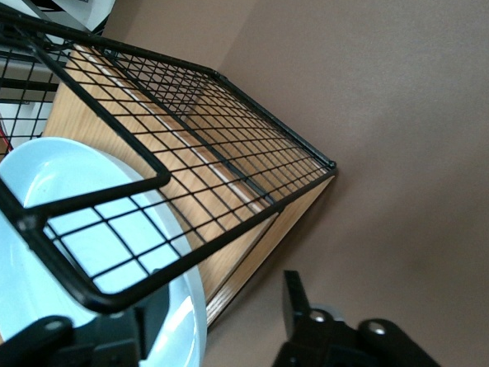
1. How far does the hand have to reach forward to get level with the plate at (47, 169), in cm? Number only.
4.6
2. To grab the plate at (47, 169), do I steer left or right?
left
